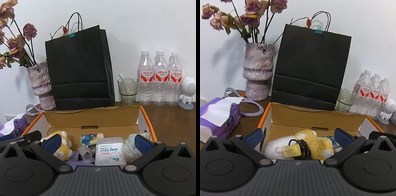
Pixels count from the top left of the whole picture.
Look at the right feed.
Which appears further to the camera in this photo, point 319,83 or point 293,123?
point 319,83

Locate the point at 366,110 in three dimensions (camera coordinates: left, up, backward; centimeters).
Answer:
(-35.1, -6.3, -49.6)

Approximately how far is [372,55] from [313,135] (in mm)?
486

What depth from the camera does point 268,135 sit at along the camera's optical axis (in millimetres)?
285

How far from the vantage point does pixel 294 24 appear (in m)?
0.415

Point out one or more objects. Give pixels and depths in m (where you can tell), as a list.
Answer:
- purple tissue pack [214, 119]: 0.191 m
- open cardboard box [314, 117]: 0.329 m
- coiled black cable [306, 150]
- black paper bag [311, 66]: 0.394 m

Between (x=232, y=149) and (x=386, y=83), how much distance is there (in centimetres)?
63.0

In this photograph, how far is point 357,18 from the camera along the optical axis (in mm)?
379

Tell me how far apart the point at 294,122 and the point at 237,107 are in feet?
0.569

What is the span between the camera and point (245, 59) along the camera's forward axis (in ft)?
1.323

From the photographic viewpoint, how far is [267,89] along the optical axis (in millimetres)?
498

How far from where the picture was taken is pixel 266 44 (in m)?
0.379

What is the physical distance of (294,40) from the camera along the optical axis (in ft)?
1.220

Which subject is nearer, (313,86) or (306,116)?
(306,116)

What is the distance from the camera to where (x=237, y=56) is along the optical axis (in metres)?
0.515

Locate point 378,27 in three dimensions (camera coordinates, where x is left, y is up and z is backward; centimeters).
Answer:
(-40.4, 35.9, -37.3)

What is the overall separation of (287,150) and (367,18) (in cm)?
63.0

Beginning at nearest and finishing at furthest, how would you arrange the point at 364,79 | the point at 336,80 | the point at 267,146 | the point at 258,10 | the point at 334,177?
the point at 334,177, the point at 267,146, the point at 258,10, the point at 336,80, the point at 364,79
